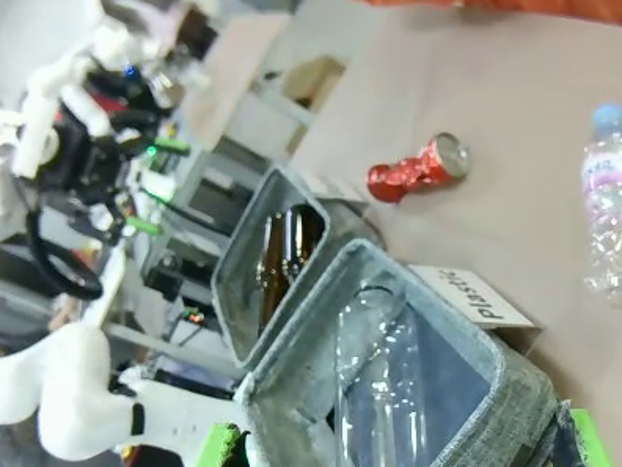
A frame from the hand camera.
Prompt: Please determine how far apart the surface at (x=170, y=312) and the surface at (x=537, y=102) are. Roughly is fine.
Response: Just about 2308mm.

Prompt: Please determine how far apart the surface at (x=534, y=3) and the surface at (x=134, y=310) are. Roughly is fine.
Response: Just about 2294mm.

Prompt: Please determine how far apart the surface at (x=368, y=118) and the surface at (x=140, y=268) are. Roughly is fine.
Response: Just about 1676mm.

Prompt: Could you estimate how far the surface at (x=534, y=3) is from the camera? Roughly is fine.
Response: Roughly 642mm.

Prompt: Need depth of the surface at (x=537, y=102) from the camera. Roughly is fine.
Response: Its depth is about 560mm.

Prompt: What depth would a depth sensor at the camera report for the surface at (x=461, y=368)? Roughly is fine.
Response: It's roughly 489mm from the lens.

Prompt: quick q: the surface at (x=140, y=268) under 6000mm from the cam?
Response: Yes

